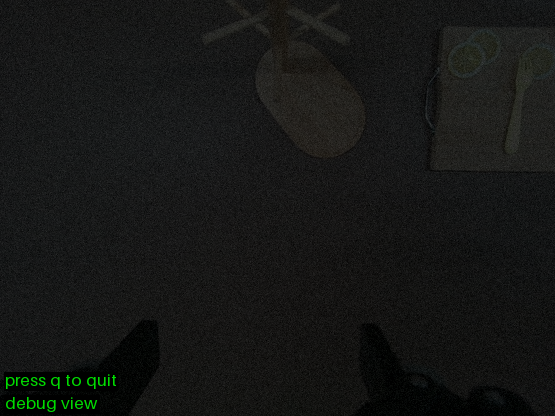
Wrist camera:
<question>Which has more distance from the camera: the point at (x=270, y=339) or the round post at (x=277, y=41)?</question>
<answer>point at (x=270, y=339)</answer>
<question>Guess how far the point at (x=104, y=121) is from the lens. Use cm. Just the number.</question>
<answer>61.7</answer>
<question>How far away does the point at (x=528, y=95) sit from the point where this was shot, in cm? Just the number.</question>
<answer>57.8</answer>
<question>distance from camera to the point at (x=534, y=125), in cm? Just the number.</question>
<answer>58.5</answer>
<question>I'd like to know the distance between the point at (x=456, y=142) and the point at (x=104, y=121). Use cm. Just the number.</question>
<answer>62.4</answer>
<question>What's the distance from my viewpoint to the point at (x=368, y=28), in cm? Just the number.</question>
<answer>58.5</answer>
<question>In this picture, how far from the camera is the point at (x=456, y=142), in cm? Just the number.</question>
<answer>59.2</answer>
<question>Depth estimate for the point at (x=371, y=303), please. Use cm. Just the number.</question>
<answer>64.7</answer>
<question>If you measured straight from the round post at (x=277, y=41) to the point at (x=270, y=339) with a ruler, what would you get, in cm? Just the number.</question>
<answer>51.9</answer>
